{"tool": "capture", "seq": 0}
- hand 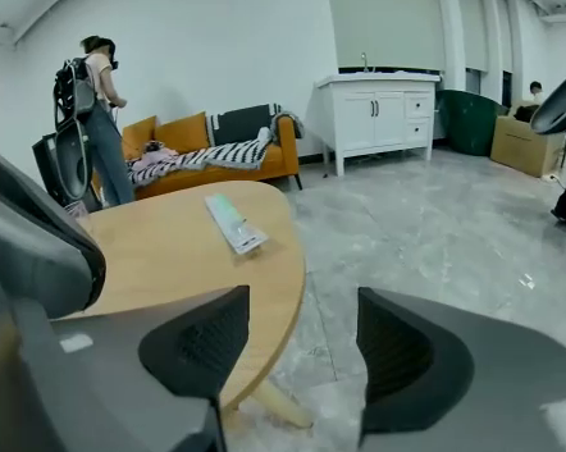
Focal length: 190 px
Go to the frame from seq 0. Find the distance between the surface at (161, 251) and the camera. Roughly 0.279 m
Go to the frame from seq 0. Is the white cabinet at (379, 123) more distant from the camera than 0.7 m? Yes
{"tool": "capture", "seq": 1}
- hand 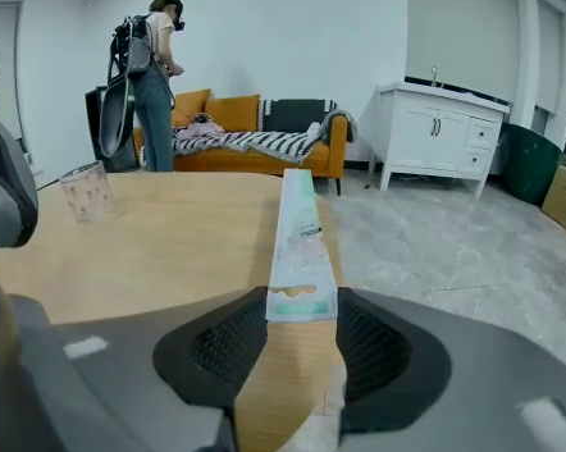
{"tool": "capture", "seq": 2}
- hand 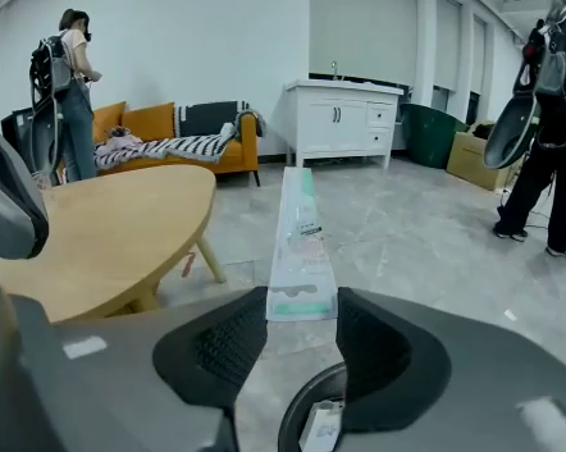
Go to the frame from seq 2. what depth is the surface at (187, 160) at Roughly 1.216 m
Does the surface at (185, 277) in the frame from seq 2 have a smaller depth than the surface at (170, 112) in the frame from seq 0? Yes
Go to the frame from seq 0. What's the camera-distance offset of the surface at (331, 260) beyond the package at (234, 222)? Roughly 0.495 m
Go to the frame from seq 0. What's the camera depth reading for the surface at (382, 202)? Roughly 1.077 m
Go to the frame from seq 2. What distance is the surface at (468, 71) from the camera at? Roughly 1.564 m
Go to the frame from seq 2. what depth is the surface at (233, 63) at Roughly 1.401 m
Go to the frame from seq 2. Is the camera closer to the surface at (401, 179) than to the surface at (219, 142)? No
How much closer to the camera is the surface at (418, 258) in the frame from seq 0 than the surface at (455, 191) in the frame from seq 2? 0.562 m
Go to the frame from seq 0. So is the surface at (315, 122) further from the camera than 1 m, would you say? Yes
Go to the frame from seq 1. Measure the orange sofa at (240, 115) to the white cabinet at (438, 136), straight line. Roughly 1.599 m
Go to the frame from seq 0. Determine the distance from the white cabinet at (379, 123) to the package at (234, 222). Roughly 1.525 m
